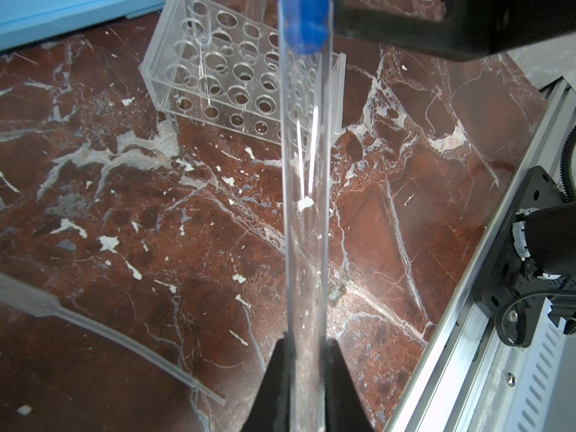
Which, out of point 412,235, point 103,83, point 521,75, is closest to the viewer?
point 103,83

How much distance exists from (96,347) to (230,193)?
0.114 meters

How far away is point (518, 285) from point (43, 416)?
356 millimetres

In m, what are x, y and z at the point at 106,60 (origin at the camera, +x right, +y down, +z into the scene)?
(-0.130, -0.105, 0.187)

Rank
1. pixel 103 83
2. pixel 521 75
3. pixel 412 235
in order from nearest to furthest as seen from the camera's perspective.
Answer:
1. pixel 103 83
2. pixel 412 235
3. pixel 521 75

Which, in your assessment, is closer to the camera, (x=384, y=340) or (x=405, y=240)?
(x=384, y=340)

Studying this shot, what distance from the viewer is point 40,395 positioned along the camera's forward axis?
5.43 inches

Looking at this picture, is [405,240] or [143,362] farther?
[405,240]

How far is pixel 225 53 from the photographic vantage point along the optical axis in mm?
208

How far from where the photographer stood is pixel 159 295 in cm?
16.0

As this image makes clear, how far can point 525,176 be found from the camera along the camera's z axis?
0.893ft

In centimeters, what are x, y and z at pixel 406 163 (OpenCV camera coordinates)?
(12.0, -4.9, 23.4)

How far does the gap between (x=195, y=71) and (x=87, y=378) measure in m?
0.201

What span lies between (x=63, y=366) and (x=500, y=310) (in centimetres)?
32.4

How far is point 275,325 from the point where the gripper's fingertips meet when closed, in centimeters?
8.2

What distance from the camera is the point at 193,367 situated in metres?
0.155

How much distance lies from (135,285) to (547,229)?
1.128 ft

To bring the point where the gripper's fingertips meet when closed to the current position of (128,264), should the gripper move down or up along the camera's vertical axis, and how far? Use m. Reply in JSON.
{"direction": "up", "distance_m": 0.023}

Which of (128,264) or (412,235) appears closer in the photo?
(128,264)

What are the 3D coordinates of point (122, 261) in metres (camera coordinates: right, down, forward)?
(-0.101, 0.026, 0.160)

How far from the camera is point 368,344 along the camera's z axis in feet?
0.601

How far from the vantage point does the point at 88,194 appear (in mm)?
165

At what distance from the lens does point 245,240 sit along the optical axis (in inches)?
7.10

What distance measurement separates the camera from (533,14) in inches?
2.98

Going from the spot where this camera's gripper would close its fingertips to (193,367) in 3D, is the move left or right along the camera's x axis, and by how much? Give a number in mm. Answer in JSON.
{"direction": "left", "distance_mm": 65}

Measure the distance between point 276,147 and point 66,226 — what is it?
14.4 cm

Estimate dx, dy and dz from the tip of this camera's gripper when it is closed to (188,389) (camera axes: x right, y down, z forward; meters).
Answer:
(-0.066, 0.047, 0.058)
